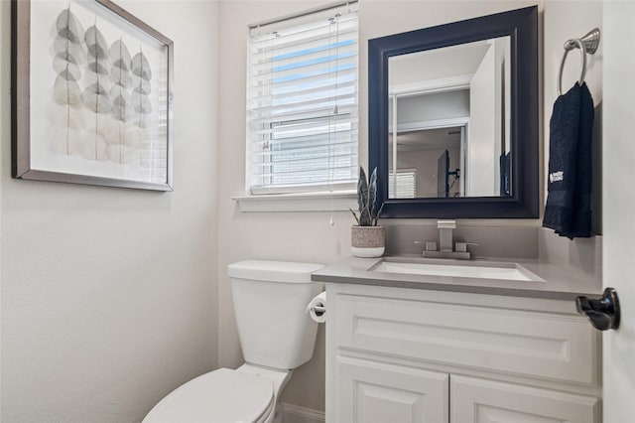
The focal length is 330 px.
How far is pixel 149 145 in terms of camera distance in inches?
52.5

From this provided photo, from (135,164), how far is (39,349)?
674 mm

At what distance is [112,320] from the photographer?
1179mm

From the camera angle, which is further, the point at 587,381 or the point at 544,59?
the point at 544,59

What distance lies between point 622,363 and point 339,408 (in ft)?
2.27

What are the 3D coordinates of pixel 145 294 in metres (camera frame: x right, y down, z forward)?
(-0.70, 0.33, 1.32)

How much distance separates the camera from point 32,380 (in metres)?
0.95

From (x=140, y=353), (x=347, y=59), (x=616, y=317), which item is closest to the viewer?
(x=616, y=317)

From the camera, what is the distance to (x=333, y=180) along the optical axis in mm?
1568

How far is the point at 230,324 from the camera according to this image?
67.6 inches

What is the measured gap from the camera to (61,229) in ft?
3.35

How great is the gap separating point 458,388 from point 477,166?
843 mm

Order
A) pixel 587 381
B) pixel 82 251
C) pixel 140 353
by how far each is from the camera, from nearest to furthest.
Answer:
pixel 587 381 < pixel 82 251 < pixel 140 353

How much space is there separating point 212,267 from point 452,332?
4.11ft

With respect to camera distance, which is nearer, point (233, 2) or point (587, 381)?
point (587, 381)

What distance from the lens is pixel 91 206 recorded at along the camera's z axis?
112cm

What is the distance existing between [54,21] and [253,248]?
1133 millimetres

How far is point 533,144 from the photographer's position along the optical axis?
4.03ft

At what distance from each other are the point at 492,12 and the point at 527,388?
1.33 metres

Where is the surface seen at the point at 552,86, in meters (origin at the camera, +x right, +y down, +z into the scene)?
(0.82, -0.43, 1.14)

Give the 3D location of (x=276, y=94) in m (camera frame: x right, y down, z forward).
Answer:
(-0.21, -0.60, 1.69)

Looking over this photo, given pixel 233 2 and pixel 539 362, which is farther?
pixel 233 2

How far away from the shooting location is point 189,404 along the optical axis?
108 centimetres
